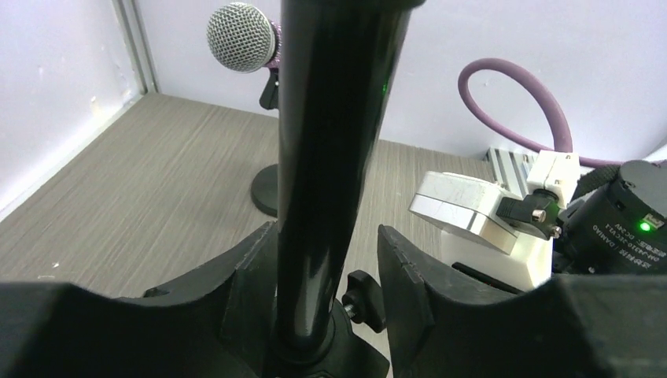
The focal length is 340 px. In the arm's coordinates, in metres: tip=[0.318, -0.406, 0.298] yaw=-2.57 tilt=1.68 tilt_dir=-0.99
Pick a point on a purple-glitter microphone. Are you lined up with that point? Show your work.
Purple-glitter microphone: at (241, 33)
Going straight down, the gripper lands: below the picture
Gap right in the picture ≈ -0.067 m
Gap up in the picture ≈ 0.168 m
Picture right, in the arm's axes = (cos(yaw), sin(yaw)) = (cos(-2.57), sin(-2.57)) = (-0.841, -0.541)
Picture up, in the arm's axes = (-sin(yaw), cos(yaw)) = (0.541, -0.841)
Move = gap right · picture right + gap up · picture up = -0.067 · (-0.841, -0.541) + 0.168 · (0.541, -0.841) = (0.147, -0.105) m
Goal = tip + move = (0.318, -0.406) + (0.147, -0.105) = (0.465, -0.511) m
Distance to move = √(0.147² + (-0.105)²) = 0.181 m
Lined up (within 0.02 m)? 0.181 ≥ 0.02, so no
